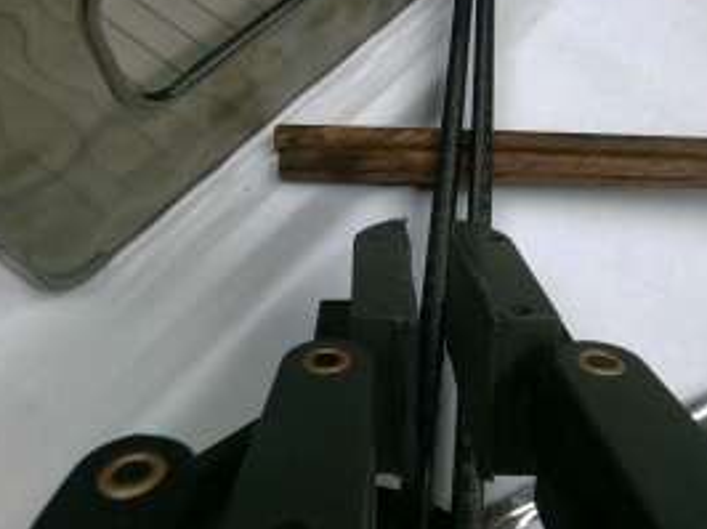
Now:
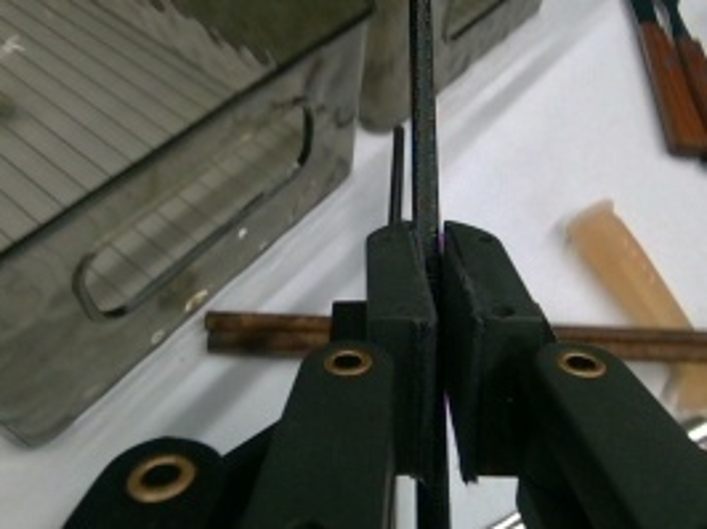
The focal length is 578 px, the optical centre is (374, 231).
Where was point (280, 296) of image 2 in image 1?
[375, 107]
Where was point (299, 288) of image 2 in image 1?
[398, 99]
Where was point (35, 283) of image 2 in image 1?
[15, 0]
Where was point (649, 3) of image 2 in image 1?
out of view
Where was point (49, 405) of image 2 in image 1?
[71, 231]
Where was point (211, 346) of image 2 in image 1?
[284, 172]
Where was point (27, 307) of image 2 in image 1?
[9, 47]
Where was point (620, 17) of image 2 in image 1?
out of view
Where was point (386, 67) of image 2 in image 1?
out of view
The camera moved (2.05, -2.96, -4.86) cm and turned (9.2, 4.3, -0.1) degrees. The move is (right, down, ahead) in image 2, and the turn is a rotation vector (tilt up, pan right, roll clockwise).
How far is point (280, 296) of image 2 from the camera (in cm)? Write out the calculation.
Match in image 1: (375, 107)
Lens distortion: small
Without the rotation = (375, 107) rotated by (-9.2, -4.3, 0.1) degrees = (332, 201)
Parallax in y = 201 - 296 = -95 px
Pixels from centre = 201 - 231 = -30 px
Depth = (focal length * move down - pixels from centre * move ahead) / parallax = (578 * (-2.96) - (-30) * (-4.86)) / (-95) = (-1710.88 - 145.8) / (-95) = -1856.68 / (-95) = 19.5 cm
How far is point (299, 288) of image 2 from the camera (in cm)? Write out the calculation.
Match in image 1: (398, 99)
Lens distortion: small
Without the rotation = (398, 99) rotated by (-9.2, -4.3, 0.1) degrees = (355, 194)
Parallax in y = 194 - 288 = -94 px
Pixels from centre = 194 - 231 = -37 px
Depth = (focal length * move down - pixels from centre * move ahead) / parallax = (578 * (-2.96) - (-37) * (-4.86)) / (-94) = (-1710.88 - 179.82) / (-94) = -1890.7 / (-94) = 20.1 cm
